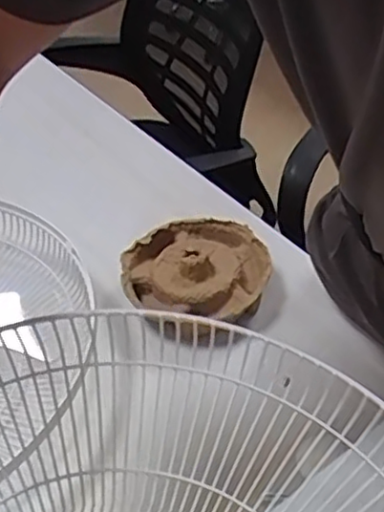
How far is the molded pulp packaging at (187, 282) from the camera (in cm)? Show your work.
Edge pixels: (120, 272), (273, 272)
Physical span ≈ 17.1 cm
Apparent span = 273 − 120 = 153 px
Focal length ≈ 680 px
Depth = focal length × physical span ÷ apparent span = 680 × 17.1 ÷ 153 = 76.0 cm
